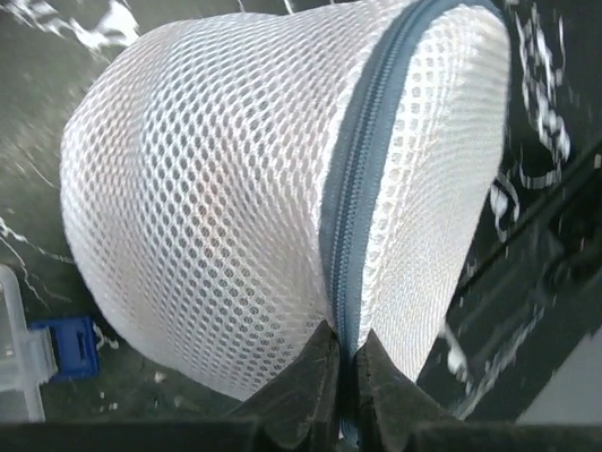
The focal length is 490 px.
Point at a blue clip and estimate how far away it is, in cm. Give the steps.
Position in the image: (72, 331)
Edge pixels: (60, 320), (68, 378)
Size in pixels = √((68 − 60)² + (378 − 320)²) = 59 px
Physical size ≈ 2.6 cm
Distance from the camera = focal length × physical size / size in pixels = 490 × 2.6 / 59 = 21.6 cm
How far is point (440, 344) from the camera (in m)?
0.347
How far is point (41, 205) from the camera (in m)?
0.224
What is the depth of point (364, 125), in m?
0.107
